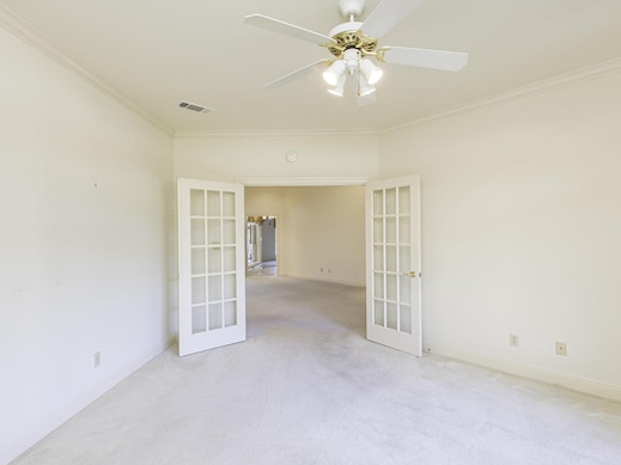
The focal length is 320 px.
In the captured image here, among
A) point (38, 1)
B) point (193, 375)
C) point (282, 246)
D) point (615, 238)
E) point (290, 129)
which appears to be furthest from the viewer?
point (282, 246)

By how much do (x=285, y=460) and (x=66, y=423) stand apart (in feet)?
5.30

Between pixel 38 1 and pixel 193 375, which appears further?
pixel 193 375

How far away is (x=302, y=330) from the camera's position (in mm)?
4429

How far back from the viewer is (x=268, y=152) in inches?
158

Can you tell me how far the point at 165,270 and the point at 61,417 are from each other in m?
1.73

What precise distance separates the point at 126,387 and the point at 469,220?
3516 millimetres

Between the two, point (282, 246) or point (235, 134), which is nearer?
point (235, 134)

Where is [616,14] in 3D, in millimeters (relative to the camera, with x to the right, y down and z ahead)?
(1821, -1292, 1867)

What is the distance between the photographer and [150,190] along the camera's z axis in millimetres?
3489

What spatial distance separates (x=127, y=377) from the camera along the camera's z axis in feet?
9.90

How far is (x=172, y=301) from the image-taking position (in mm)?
3932

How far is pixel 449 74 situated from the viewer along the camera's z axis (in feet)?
8.34

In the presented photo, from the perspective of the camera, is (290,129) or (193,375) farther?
(290,129)

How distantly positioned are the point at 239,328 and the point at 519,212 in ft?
10.8

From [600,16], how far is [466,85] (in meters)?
0.95

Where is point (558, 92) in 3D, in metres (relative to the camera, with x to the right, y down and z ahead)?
(2.08, -1.17, 2.65)

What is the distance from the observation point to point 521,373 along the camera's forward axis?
284 centimetres

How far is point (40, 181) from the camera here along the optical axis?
7.19 ft

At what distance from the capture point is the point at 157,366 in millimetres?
3261

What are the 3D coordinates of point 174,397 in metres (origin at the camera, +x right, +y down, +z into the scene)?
(-1.10, 1.34, 2.65)

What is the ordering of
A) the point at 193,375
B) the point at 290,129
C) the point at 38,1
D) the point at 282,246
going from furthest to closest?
the point at 282,246, the point at 290,129, the point at 193,375, the point at 38,1

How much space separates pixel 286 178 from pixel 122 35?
216cm
